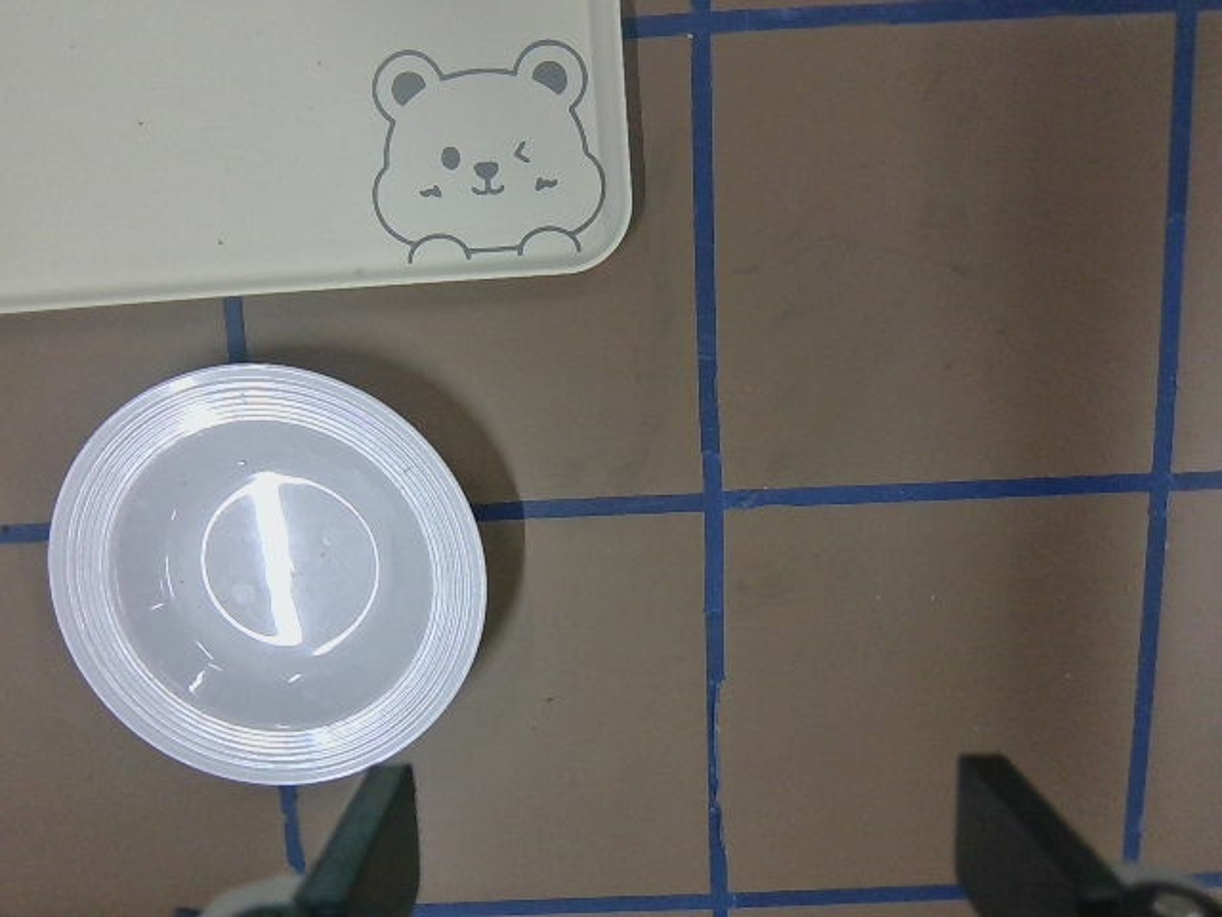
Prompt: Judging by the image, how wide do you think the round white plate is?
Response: 8.7 in

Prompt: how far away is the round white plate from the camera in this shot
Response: 18.8 in

